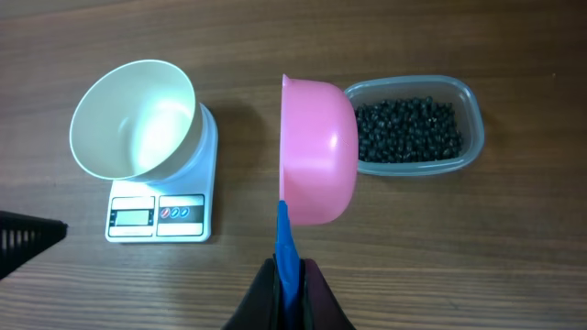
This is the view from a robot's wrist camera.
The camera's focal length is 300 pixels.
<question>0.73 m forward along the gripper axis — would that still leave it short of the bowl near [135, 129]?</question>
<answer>No.</answer>
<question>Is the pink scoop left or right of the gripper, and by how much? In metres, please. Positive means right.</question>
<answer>+0.011</answer>
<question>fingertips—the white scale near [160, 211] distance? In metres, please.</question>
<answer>0.357</answer>
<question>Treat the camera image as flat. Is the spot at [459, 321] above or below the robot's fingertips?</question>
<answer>Below.</answer>
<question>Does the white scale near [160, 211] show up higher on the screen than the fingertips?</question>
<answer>Yes.</answer>
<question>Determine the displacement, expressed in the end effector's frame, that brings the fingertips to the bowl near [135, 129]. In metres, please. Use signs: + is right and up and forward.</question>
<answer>[-0.230, -0.062, +0.342]</answer>
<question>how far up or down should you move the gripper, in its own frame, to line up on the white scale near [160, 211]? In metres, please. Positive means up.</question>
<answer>-0.154</answer>
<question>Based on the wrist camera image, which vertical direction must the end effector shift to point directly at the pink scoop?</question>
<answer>up</answer>
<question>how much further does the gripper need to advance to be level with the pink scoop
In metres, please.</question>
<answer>0.032</answer>
